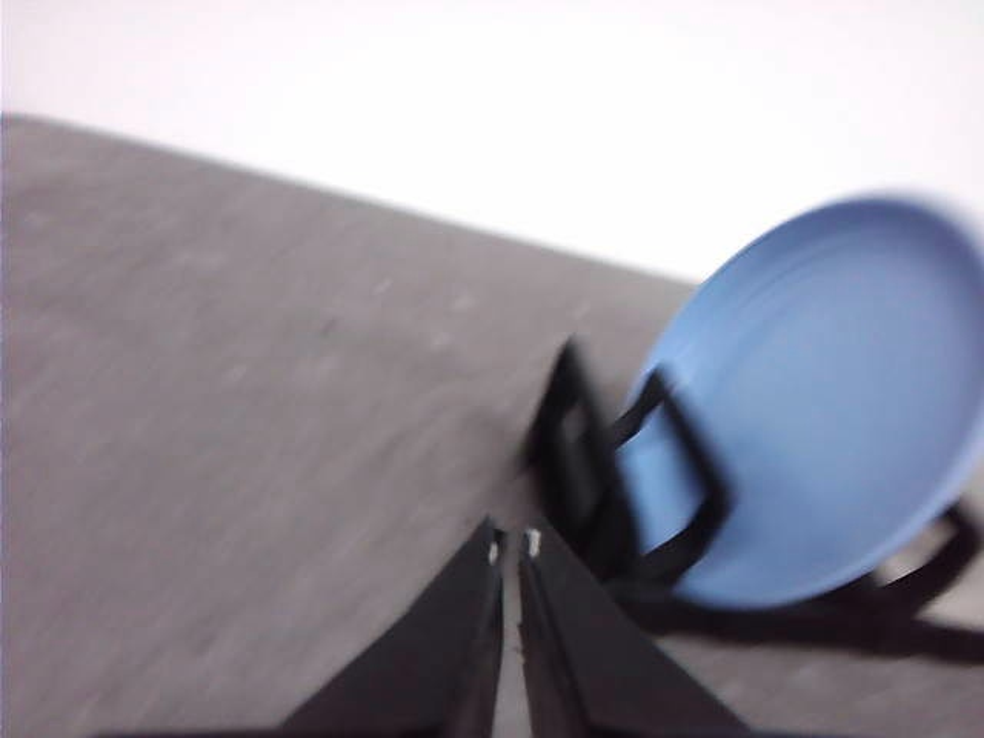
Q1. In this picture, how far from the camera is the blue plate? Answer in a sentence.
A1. I'd say 334 millimeters.

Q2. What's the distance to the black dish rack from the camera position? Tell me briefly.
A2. Roughly 361 millimeters from the viewpoint.

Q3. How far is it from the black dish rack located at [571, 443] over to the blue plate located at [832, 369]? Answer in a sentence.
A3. That's roughly 131 millimeters.

